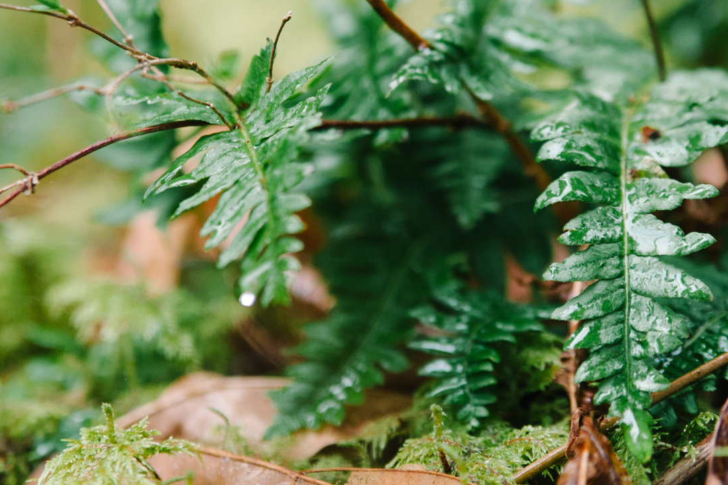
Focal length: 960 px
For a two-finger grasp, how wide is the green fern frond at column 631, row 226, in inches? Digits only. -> 2.0
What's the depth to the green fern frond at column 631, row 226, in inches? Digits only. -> 10.8
